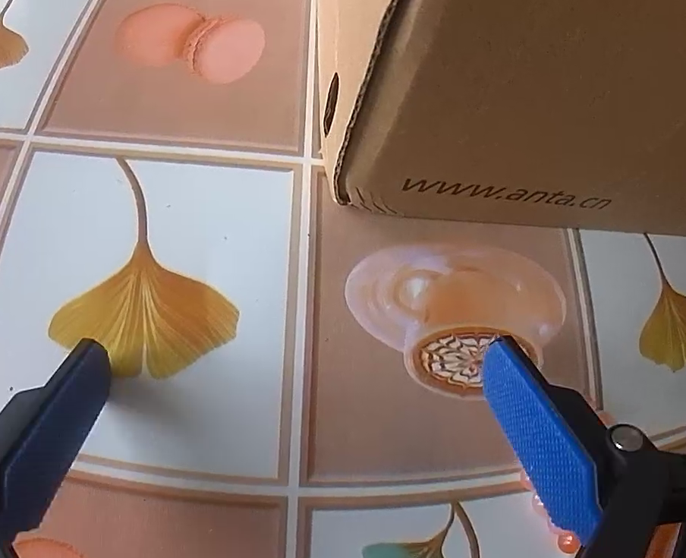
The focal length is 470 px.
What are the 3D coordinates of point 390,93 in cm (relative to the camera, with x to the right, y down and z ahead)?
(1.0, -3.8, 9.0)

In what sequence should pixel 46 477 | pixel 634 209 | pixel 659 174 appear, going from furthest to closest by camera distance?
pixel 634 209 > pixel 659 174 > pixel 46 477

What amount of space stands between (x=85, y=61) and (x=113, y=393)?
122 mm

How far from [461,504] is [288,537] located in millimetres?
48

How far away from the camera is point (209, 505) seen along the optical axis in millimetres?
107

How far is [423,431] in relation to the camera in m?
0.13

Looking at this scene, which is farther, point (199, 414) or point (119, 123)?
point (119, 123)

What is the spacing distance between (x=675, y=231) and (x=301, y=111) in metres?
0.17

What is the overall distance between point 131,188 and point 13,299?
51 millimetres

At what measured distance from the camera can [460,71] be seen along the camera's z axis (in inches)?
3.28

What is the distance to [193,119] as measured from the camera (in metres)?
0.14

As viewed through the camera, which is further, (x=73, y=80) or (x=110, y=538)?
(x=73, y=80)

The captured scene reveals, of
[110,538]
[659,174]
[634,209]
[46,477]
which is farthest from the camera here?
[634,209]

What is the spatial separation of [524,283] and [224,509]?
114mm

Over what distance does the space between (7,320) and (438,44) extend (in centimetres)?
13.1

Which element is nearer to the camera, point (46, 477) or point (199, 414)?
point (46, 477)

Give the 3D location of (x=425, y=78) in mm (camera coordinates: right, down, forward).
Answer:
(17, -39, 85)

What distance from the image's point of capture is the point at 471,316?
5.51 inches

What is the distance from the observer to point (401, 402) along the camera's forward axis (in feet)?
0.42

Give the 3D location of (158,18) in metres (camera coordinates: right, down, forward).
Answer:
(-0.073, -0.104, 0.155)

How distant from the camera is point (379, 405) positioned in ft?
0.41

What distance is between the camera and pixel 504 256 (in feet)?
0.49

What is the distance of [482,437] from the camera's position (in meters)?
0.13
